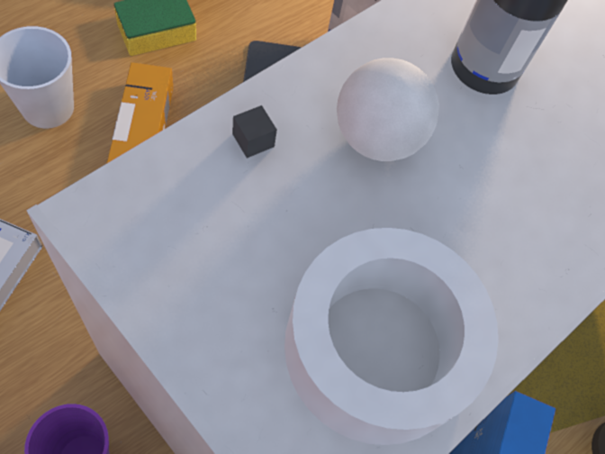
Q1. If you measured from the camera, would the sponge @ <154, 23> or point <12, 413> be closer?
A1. Point <12, 413>

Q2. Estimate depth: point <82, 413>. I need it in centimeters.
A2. 62.8 centimetres

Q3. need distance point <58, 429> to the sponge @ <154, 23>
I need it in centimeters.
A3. 48.4 centimetres

